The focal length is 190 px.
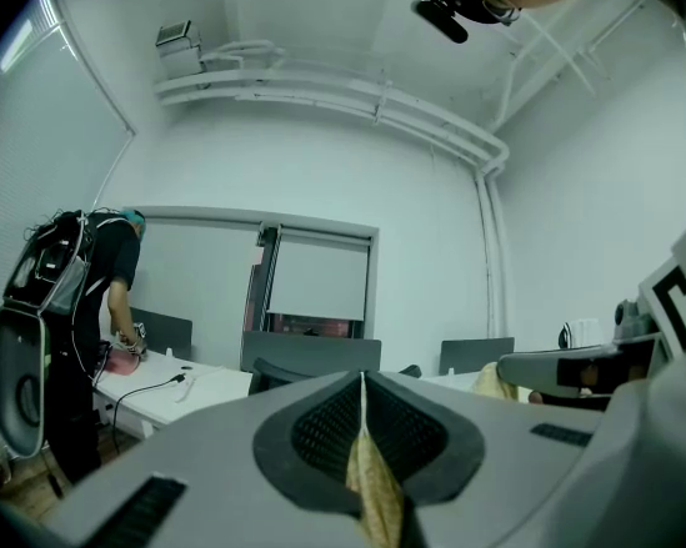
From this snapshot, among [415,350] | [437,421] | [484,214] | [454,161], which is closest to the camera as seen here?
[437,421]

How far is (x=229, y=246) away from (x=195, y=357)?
813 mm

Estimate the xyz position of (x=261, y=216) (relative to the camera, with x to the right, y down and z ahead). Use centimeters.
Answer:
(-57.6, -40.5, 127.1)

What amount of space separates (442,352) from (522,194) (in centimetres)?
177.4

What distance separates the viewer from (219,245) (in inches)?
49.61

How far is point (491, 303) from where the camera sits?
130.9 cm

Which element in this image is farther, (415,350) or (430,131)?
(430,131)

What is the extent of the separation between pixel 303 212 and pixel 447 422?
132.8cm

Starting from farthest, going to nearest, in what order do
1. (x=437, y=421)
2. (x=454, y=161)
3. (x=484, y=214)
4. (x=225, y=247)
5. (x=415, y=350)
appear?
(x=454, y=161) → (x=484, y=214) → (x=225, y=247) → (x=415, y=350) → (x=437, y=421)

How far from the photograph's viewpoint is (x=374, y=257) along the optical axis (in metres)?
1.344

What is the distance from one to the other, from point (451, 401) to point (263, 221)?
58.45 inches

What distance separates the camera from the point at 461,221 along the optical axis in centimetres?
146.6

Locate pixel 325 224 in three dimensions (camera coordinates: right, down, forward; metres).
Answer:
(-0.128, -0.357, 1.329)

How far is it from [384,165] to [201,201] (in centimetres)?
144.4

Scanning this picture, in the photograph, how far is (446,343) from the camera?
109.9 centimetres

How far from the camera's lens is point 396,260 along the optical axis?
50.41 inches

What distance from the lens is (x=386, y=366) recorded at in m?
1.114

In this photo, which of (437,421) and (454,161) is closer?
(437,421)

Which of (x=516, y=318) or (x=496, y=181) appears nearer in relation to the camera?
(x=516, y=318)

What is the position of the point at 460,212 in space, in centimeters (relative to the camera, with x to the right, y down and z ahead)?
(105.7, -57.2, 148.6)

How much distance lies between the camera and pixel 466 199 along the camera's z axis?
154.1cm

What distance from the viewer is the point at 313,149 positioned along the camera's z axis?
54.59 inches

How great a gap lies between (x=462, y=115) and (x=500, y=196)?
107.2 centimetres
